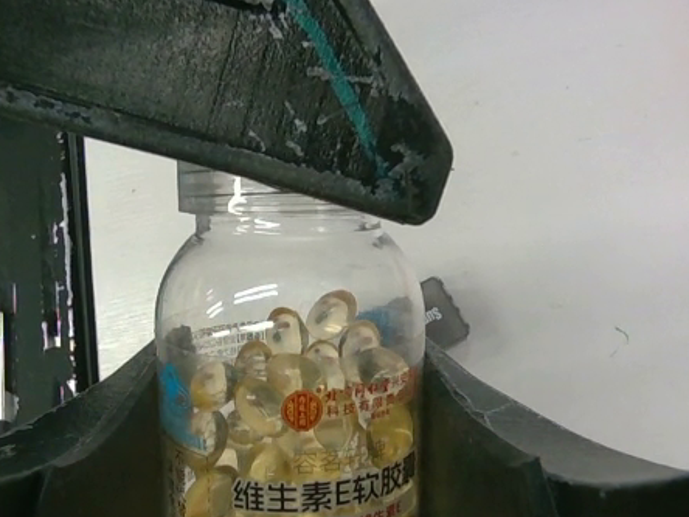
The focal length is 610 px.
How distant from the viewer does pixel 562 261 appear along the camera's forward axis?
36.3 centimetres

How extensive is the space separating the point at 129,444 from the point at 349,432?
0.034 m

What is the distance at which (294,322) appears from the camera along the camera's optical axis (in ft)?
0.297

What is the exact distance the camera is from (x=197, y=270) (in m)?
0.096

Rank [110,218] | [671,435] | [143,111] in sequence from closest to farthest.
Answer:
[143,111], [671,435], [110,218]

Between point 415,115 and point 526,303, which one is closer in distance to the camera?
point 415,115

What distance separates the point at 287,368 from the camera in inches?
3.53

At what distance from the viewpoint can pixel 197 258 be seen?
0.097 meters

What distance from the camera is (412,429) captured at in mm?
105

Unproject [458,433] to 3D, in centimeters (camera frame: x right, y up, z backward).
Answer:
(1.7, -2.7, -9.3)

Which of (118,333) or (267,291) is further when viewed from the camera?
(118,333)

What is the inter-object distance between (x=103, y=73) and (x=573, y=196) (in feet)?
1.114

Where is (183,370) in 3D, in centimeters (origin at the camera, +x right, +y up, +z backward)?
(-2.5, -1.8, -9.3)

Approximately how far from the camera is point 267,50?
8.4cm

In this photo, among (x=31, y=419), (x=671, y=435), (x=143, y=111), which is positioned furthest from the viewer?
(x=31, y=419)

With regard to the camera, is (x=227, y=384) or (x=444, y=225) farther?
(x=444, y=225)

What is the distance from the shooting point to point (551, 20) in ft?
1.370

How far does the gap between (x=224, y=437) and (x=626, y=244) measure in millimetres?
329

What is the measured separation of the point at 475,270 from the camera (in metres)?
0.365

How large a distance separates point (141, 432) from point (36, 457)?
0.027 m

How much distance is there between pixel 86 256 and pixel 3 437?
33.1 centimetres

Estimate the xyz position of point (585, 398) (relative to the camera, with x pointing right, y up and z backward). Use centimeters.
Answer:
(13.1, -7.6, -33.7)

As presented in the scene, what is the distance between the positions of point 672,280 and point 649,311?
2.3cm
